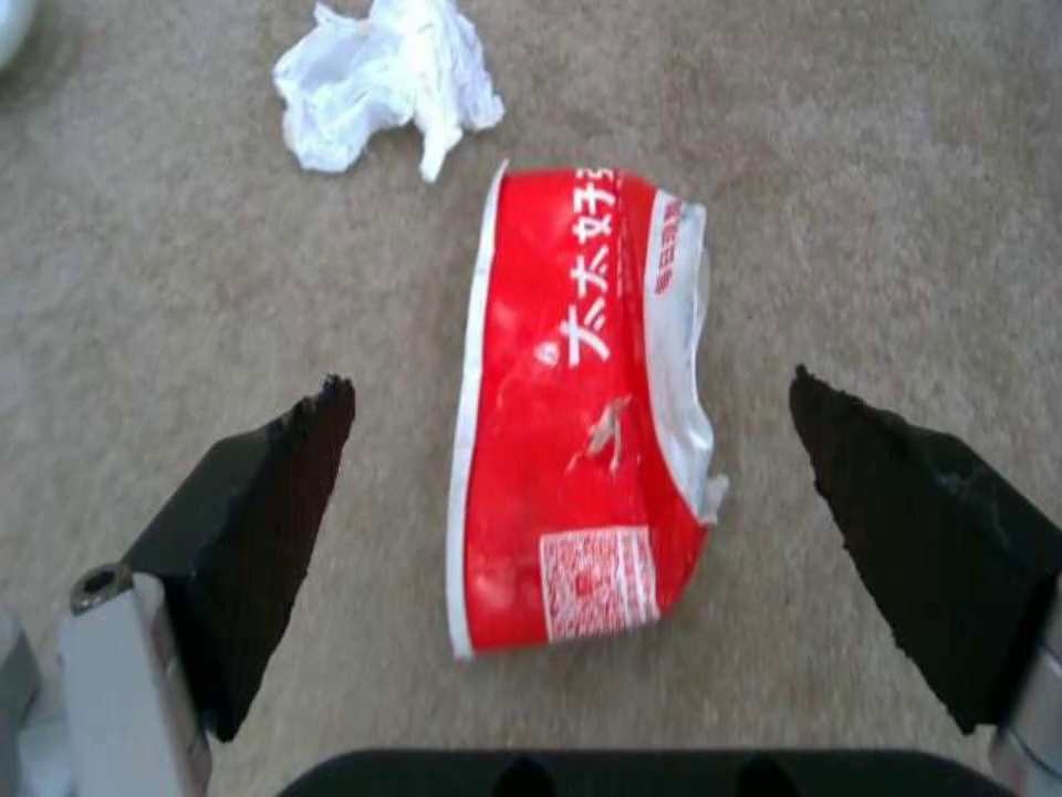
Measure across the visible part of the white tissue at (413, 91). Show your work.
Physical size ~ 10.8 cm
Edges: (277, 91), (497, 91)
Apparent size = 497 - 277 = 220 px
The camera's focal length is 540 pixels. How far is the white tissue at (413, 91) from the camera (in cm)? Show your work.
Depth = focal length * physical size / apparent size = 540 * 10.8 / 220 = 26.5 cm
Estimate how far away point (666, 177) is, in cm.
27.9
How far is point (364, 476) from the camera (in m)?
0.215
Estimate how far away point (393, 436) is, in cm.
22.1
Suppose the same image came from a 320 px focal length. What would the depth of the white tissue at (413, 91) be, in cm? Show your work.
Depth = focal length * physical size / apparent size = 320 * 10.8 / 220 = 15.7 cm
